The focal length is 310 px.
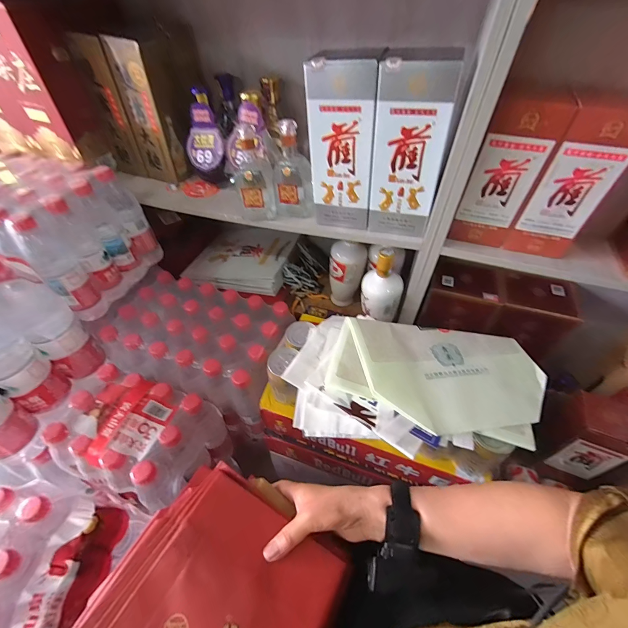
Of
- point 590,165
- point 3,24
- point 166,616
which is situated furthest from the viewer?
point 3,24

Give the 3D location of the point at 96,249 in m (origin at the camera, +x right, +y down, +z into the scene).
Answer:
(-0.420, -0.126, 0.603)

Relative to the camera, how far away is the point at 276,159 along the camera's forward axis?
62.9 cm

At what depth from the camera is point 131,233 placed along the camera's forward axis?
0.668m

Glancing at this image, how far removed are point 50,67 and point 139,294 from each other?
0.429m

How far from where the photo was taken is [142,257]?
2.342 ft

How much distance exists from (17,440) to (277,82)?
32.23 inches

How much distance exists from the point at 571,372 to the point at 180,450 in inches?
34.71

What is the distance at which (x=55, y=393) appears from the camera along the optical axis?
592 mm

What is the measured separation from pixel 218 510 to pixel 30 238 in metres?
0.518

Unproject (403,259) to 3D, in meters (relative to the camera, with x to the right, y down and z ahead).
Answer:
(0.203, -0.122, 0.705)

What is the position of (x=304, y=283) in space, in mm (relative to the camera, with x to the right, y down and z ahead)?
(-26, -81, 836)

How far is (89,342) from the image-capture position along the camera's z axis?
24.99 inches

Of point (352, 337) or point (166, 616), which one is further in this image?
point (352, 337)

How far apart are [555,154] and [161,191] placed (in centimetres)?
71.7

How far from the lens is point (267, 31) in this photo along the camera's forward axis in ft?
1.904

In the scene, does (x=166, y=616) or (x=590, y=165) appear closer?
(x=166, y=616)

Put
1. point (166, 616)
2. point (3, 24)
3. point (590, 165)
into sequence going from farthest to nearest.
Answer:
point (3, 24)
point (590, 165)
point (166, 616)

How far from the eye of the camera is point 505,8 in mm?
321

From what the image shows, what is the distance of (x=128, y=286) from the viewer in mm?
684

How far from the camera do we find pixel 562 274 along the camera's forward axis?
0.502 meters

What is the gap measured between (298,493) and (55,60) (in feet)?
2.676

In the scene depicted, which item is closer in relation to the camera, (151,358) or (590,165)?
(590,165)
